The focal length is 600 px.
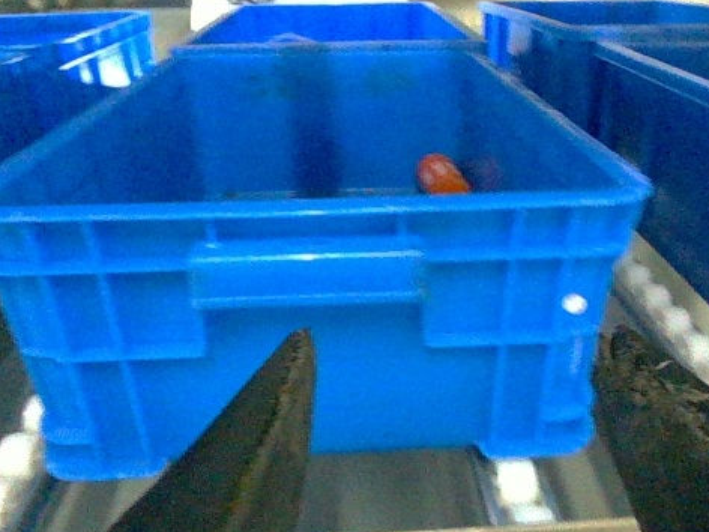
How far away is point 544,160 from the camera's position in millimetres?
394

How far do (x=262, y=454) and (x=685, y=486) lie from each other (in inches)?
2.09

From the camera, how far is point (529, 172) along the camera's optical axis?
42.9cm

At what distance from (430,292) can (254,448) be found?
21.8 centimetres

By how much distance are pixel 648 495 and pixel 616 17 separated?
113.1 centimetres

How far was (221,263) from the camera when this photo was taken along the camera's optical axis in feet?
0.848

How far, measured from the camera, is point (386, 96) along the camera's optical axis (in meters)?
0.650

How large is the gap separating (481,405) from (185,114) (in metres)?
0.453

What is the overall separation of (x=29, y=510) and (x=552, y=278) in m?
0.313

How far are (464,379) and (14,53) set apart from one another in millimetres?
635

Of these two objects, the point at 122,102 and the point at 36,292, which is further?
the point at 122,102

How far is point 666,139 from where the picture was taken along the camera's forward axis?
21.04 inches

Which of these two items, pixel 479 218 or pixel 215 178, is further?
pixel 215 178

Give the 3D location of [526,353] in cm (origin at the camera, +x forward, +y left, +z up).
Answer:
(30.7, -8.8, -4.5)

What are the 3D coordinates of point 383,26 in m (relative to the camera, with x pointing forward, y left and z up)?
(1.041, -0.051, 0.422)

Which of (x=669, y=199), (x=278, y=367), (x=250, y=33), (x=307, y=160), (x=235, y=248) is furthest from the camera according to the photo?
(x=250, y=33)

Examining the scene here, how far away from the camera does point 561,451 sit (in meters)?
0.333

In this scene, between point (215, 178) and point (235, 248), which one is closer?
point (235, 248)

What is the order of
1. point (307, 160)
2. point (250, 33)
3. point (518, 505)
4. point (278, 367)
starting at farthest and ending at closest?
1. point (250, 33)
2. point (307, 160)
3. point (518, 505)
4. point (278, 367)

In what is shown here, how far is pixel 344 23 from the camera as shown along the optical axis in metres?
1.033

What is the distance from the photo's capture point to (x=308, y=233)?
0.871 ft

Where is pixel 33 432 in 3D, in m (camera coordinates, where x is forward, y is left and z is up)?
(0.384, 0.199, -0.103)

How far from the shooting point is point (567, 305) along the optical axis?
294 millimetres
